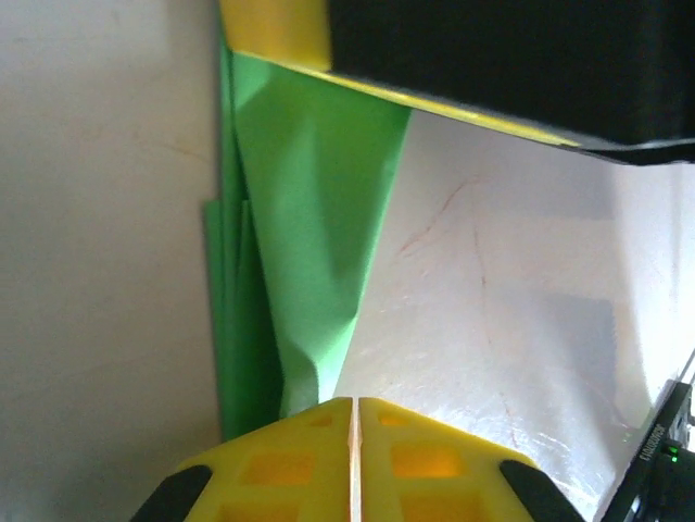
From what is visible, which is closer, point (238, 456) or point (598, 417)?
point (238, 456)

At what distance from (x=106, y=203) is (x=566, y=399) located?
216mm

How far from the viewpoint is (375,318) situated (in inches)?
4.49

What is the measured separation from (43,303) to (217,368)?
0.033 metres

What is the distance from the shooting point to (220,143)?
0.268 ft

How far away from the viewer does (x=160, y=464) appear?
8.0 centimetres

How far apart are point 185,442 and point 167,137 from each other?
58 mm

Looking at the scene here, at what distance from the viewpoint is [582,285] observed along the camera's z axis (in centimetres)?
20.8

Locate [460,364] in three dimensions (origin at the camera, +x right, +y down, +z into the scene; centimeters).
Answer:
(3.8, 3.5, 14.3)

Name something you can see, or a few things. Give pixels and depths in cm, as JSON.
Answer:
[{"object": "green paper", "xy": [310, 218], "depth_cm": 8.7}]

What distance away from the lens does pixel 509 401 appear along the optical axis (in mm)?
169

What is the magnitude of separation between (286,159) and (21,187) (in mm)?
43

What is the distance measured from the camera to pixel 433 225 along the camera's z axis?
0.127 meters

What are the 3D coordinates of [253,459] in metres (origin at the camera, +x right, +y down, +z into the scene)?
(-0.015, 0.031, 0.067)

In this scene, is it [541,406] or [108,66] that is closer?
[108,66]

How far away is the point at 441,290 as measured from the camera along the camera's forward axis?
132mm

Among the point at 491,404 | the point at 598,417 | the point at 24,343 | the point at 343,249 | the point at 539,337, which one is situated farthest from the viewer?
the point at 598,417

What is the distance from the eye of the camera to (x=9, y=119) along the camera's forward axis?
6.1 cm
